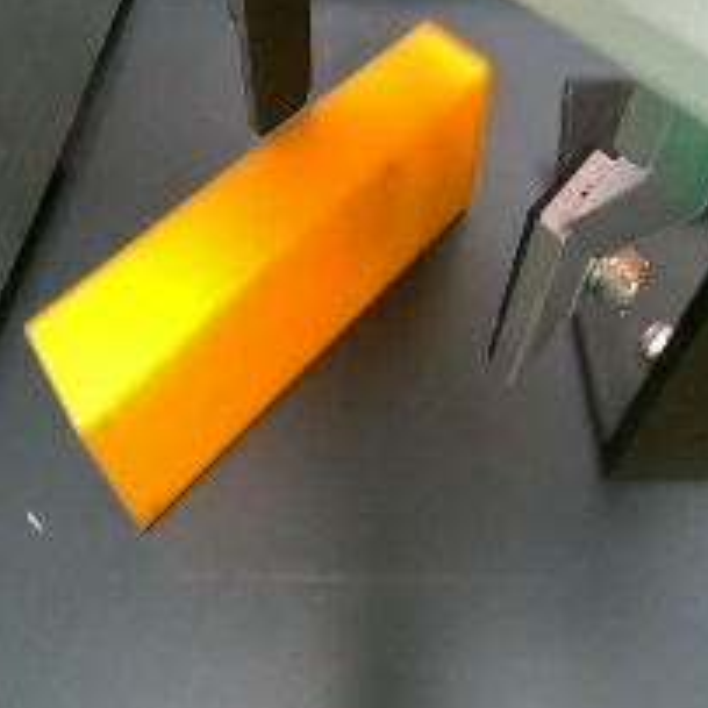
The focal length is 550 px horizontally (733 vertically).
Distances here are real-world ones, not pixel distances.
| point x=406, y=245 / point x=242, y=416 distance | 3 inches |
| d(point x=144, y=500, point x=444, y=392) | 4 inches |
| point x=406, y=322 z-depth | 8 inches |
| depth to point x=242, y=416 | 7 inches |
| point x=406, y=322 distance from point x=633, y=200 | 4 inches |
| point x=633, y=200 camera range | 4 inches |
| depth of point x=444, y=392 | 7 inches |
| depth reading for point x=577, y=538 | 6 inches |
